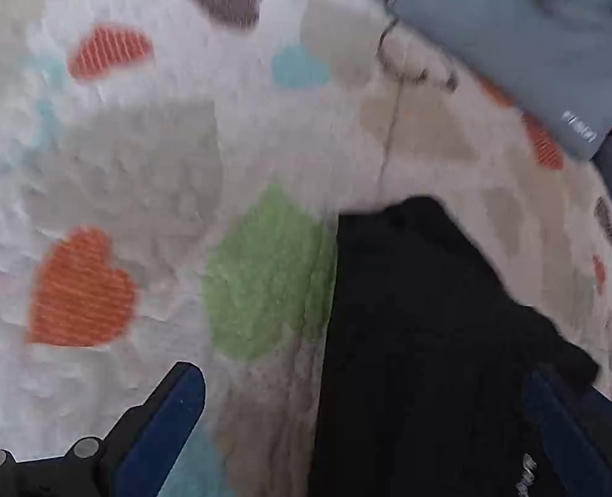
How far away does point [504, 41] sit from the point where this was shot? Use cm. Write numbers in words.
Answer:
Thirty-six centimetres.
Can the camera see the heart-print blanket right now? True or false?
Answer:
True.
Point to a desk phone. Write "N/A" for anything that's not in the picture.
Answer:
N/A
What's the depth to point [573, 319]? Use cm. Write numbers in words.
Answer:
Thirty centimetres.
